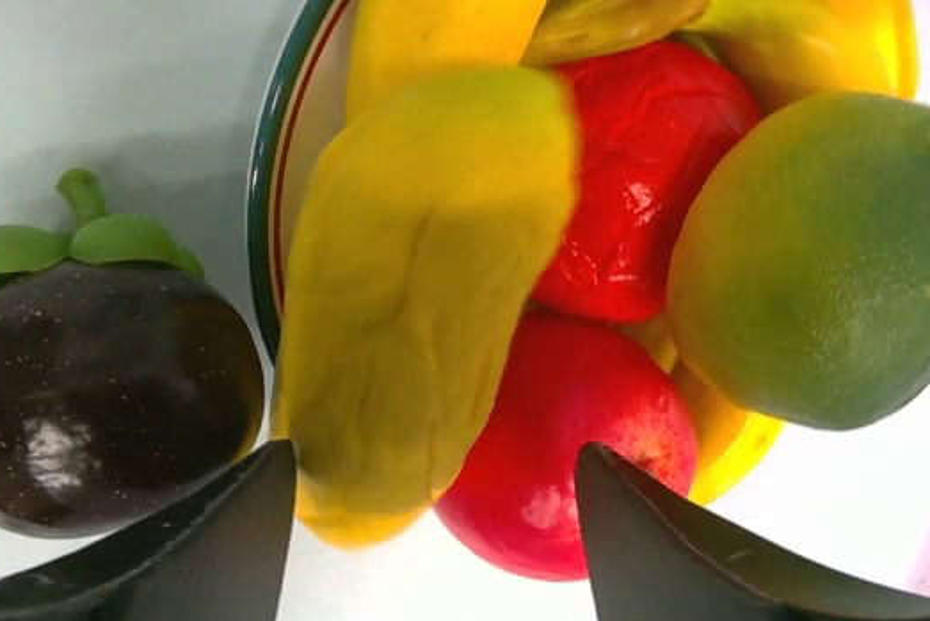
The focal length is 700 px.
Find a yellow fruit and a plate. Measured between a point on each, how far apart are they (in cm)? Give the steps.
Yellow fruit: at (416, 264), depth: about 12.5 cm
Plate: at (276, 146), depth: about 15.9 cm
Difference across the image: about 4.6 cm
Depth difference = 15.9 - 12.5 = 3.4 cm
Distance = sqrt(difference across the image^2 + depth difference^2) = sqrt(4.6^2 + 3.4^2) = 5.7 cm
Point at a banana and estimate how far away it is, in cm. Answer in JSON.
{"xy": [450, 4], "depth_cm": 13.0}
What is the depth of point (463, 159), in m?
0.119
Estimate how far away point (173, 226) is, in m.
0.173
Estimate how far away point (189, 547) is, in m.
0.087
